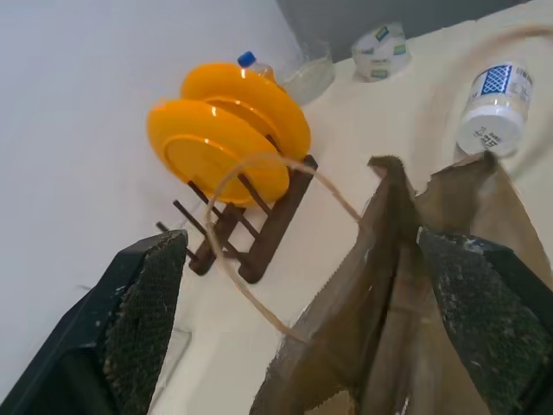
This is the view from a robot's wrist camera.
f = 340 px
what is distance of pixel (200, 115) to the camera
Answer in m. Roughly 0.35 meters from the viewpoint.
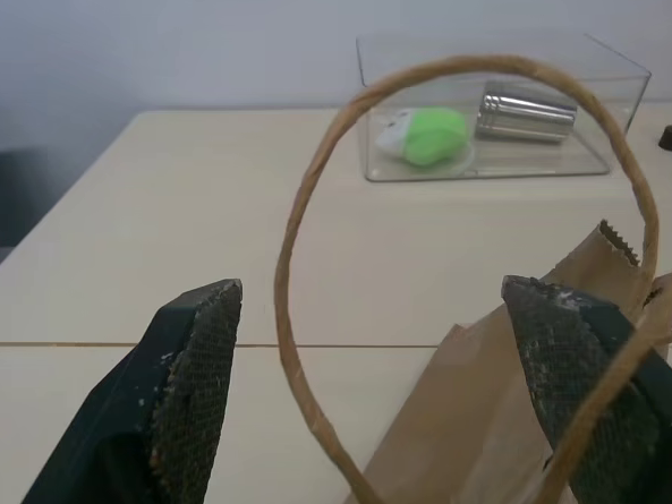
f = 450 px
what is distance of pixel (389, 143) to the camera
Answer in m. Roughly 0.43 meters from the viewpoint.
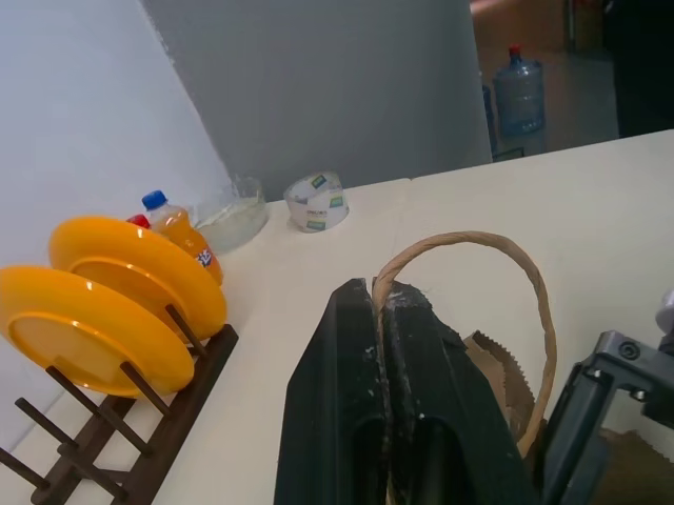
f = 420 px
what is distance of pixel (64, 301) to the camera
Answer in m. Roughly 0.31 meters from the viewpoint.
